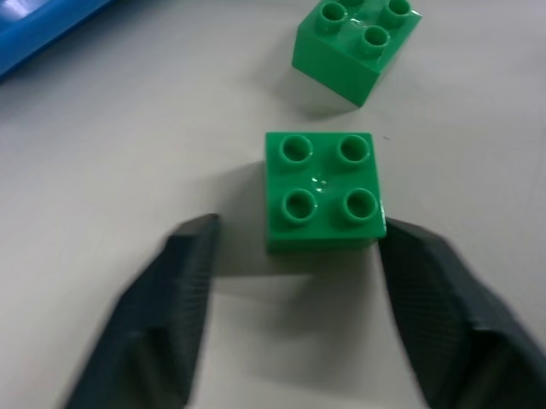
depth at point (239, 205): 104 millimetres
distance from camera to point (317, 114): 118 millimetres
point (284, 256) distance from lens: 100 millimetres
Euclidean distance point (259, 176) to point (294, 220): 26 millimetres
